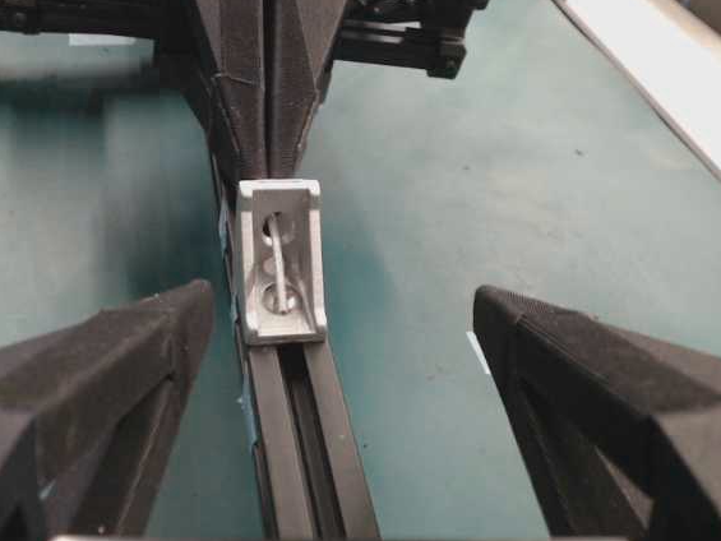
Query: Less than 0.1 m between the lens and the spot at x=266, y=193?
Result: No.
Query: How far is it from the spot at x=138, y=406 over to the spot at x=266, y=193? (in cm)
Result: 7
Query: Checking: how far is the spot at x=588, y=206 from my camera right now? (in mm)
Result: 311
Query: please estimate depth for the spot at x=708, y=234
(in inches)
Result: 12
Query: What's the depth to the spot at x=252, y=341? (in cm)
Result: 18
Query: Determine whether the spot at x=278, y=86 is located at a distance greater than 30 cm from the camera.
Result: No.
